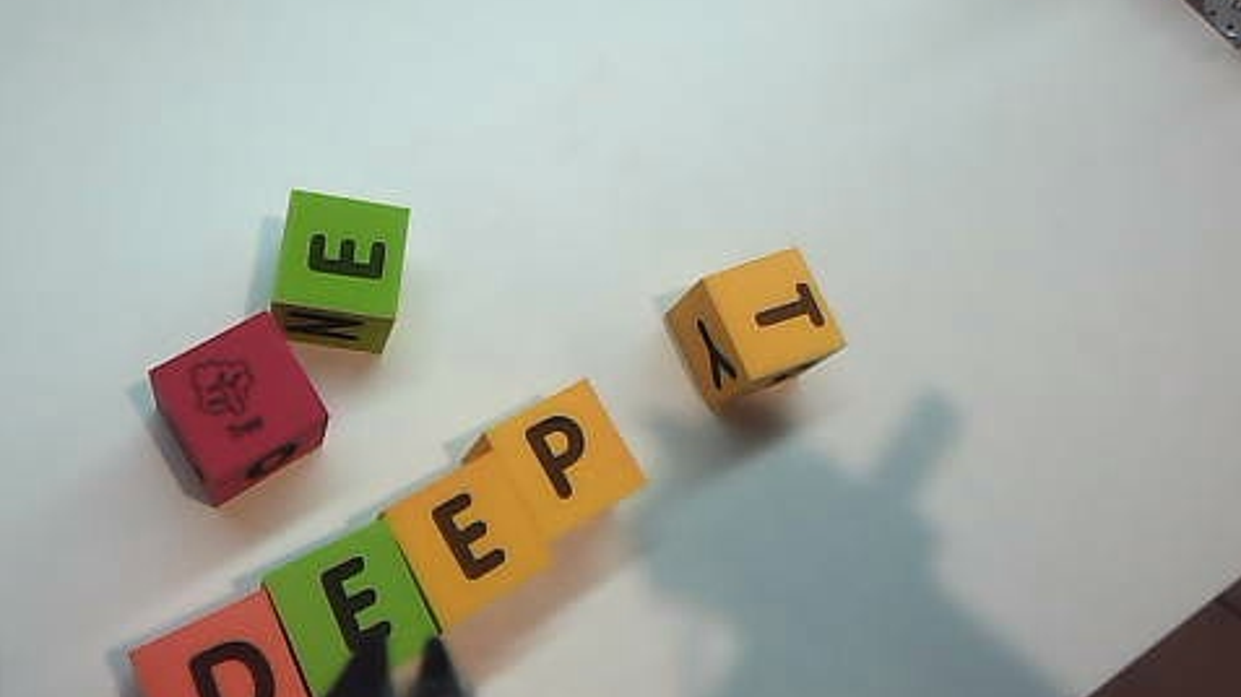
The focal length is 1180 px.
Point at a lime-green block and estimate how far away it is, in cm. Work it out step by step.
Position in the image: (347, 591)
Endpoints: (291, 637), (413, 579)
Size in the image = sqrt((413 - 291)^2 + (637 - 579)^2) = 135 px
Real size ≈ 4.8 cm
Distance from the camera = focal length * real size / size in the image = 1180 * 4.8 / 135 = 42.0 cm
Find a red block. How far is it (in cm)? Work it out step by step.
Position in the image: (238, 396)
Endpoints: (177, 441), (302, 371)
Size in the image = sqrt((302 - 177)^2 + (441 - 371)^2) = 143 px
Real size ≈ 5.3 cm
Distance from the camera = focal length * real size / size in the image = 1180 * 5.3 / 143 = 43.7 cm
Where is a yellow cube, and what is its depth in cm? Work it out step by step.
Position in the image: (750, 326)
Endpoints: (685, 356), (819, 293)
Size in the image = sqrt((819 - 685)^2 + (356 - 293)^2) = 148 px
Real size ≈ 6.8 cm
Distance from the camera = focal length * real size / size in the image = 1180 * 6.8 / 148 = 54.2 cm
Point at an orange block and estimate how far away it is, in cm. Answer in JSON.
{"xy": [219, 682], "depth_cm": 41.4}
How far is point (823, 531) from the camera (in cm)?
53.7
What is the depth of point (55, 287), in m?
0.51
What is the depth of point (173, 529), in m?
0.48
